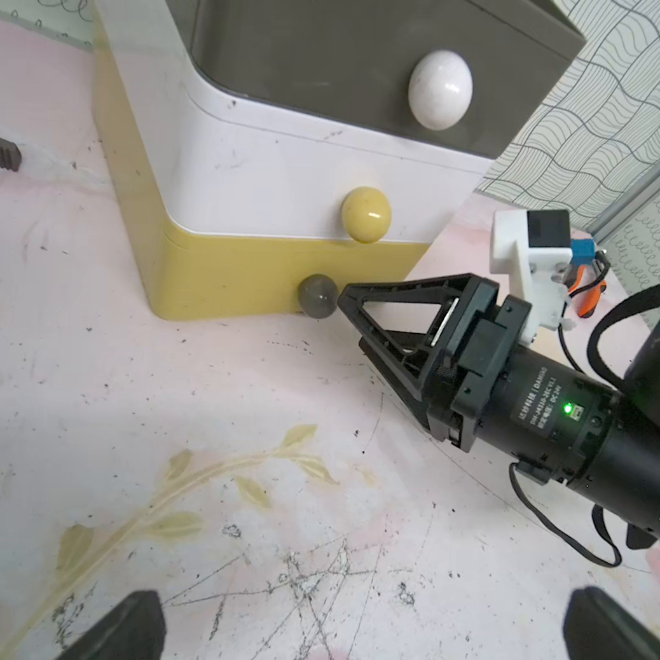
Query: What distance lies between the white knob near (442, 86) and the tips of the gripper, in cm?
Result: 19.2 cm in a straight line.
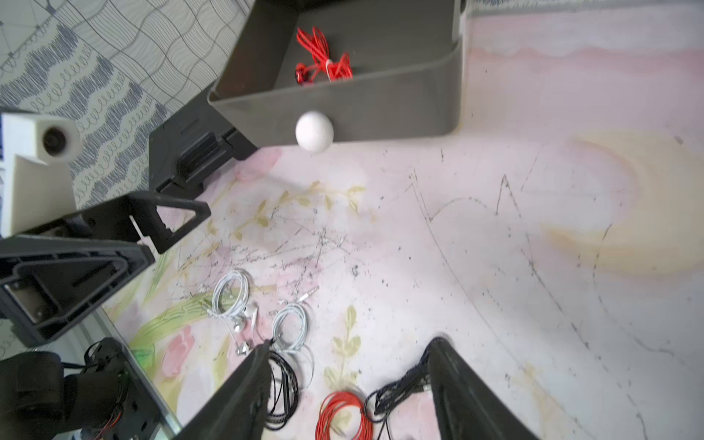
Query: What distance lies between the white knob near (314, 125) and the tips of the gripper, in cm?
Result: 14.1 cm in a straight line.
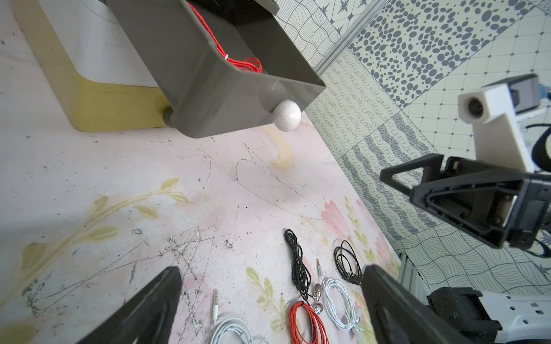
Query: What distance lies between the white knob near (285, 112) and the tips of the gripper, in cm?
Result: 13.1 cm in a straight line.
